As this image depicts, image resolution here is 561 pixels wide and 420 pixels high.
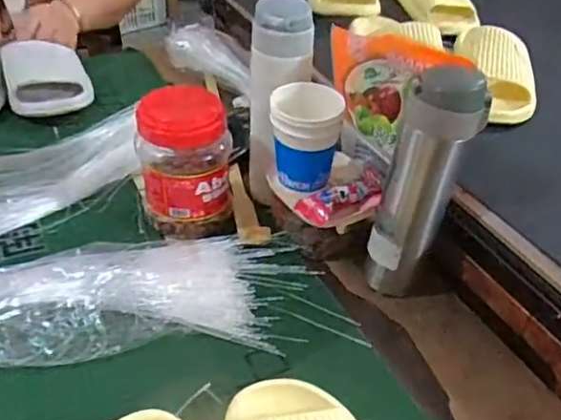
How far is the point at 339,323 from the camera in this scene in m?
0.53

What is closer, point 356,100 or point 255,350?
point 255,350

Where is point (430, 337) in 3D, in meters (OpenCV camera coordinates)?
(0.146, 0.123, 0.542)

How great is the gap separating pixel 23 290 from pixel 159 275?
117mm

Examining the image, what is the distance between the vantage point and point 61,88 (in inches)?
33.34

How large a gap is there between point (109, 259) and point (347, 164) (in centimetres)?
27.6

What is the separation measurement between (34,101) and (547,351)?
714 mm

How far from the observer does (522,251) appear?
50.3cm

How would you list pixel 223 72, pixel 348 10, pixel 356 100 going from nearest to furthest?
pixel 356 100 → pixel 348 10 → pixel 223 72

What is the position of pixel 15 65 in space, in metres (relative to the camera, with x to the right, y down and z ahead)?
(-0.362, -0.198, 0.860)

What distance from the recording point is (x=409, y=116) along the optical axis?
0.49 metres

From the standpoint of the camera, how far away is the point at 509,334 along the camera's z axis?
53.7 cm

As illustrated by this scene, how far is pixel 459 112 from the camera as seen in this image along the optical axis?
47.3cm

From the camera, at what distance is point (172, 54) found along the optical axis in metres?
1.00

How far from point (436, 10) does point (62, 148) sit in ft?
1.92

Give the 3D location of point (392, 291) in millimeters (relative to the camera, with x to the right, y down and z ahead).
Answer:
(114, 83, 575)

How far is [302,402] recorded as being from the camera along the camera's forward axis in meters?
0.45

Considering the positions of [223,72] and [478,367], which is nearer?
[478,367]

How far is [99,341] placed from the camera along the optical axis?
0.51m

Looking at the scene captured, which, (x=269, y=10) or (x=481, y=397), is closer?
(x=481, y=397)

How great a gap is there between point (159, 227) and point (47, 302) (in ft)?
0.49

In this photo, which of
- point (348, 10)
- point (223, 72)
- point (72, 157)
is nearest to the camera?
point (72, 157)

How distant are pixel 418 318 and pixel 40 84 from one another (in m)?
0.61
